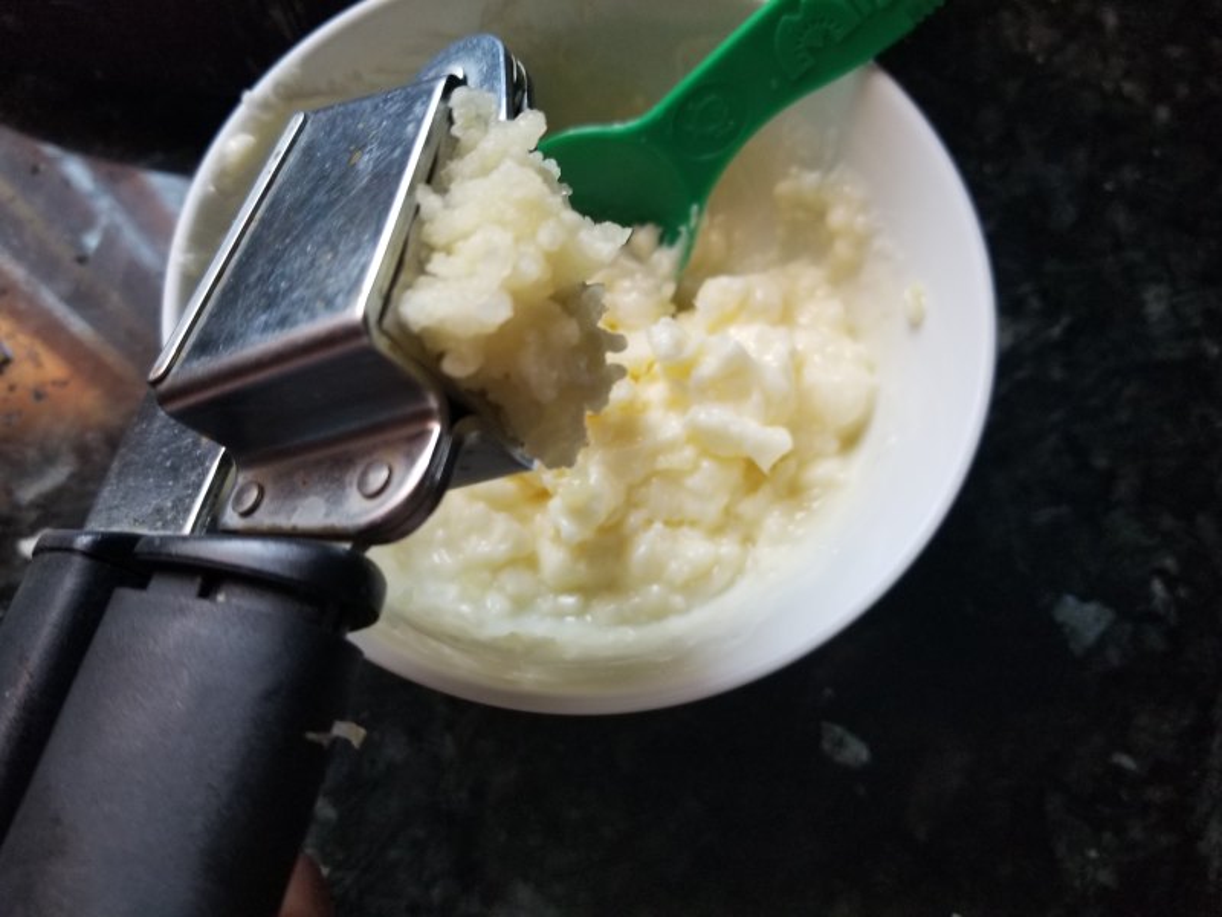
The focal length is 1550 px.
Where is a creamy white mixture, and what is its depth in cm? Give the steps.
Pixel: (657, 433)
Endpoints: (451, 648), (854, 194)
Apparent span = sqrt((854 - 451)^2 + (648 - 194)^2) = 607 px
Physical span: about 10.0 cm
Distance from the camera = focal length * physical span / apparent span = 1550 * 10.0 / 607 = 25.5 cm
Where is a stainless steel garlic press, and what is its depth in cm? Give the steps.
Pixel: (318, 343)
Endpoints: (235, 531), (465, 40)
Apparent span = sqrt((465 - 235)^2 + (531 - 40)^2) = 542 px
Physical span: about 6.6 cm
Distance from the camera = focal length * physical span / apparent span = 1550 * 6.6 / 542 = 18.9 cm
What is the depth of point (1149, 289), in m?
0.285
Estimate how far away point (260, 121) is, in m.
0.255
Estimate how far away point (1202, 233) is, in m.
0.288
